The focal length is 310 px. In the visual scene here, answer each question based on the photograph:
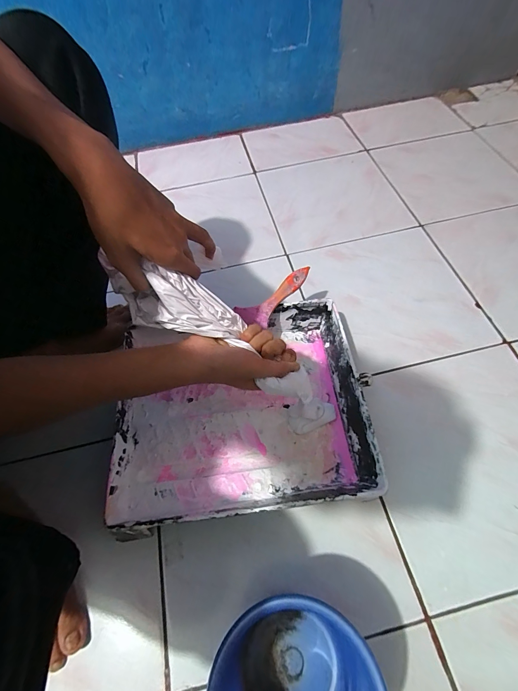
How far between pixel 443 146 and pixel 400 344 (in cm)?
63.4

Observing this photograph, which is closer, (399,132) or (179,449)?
(179,449)

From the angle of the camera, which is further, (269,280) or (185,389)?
(269,280)

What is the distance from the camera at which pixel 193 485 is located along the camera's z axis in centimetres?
40.9

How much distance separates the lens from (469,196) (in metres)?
0.69

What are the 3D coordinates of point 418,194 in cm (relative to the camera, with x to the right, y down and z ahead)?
(37.0, -35.1, 71.2)

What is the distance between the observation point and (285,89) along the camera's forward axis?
80.6 cm

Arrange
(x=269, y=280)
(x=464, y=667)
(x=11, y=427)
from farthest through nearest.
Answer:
(x=269, y=280) → (x=464, y=667) → (x=11, y=427)

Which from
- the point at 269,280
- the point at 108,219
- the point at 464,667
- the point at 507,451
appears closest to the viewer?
the point at 108,219

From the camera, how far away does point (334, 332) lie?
1.605 ft

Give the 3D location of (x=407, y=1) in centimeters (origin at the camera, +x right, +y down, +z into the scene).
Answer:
(35.8, -83.0, 74.0)

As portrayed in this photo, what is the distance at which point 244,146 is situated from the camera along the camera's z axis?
84.7cm

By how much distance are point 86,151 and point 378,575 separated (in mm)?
538

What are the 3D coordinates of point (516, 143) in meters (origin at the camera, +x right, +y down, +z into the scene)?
(0.669, -0.524, 0.795)

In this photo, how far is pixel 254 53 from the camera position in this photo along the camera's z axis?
29.04 inches

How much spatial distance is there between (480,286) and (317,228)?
0.34 meters

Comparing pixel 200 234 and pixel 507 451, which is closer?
pixel 200 234

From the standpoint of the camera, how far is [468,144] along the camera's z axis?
2.602 feet

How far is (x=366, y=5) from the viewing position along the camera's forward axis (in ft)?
2.32

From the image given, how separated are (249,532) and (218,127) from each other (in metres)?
0.96

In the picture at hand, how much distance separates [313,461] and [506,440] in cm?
28.1

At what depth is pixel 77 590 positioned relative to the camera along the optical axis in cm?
38.3

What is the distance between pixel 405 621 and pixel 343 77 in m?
1.14
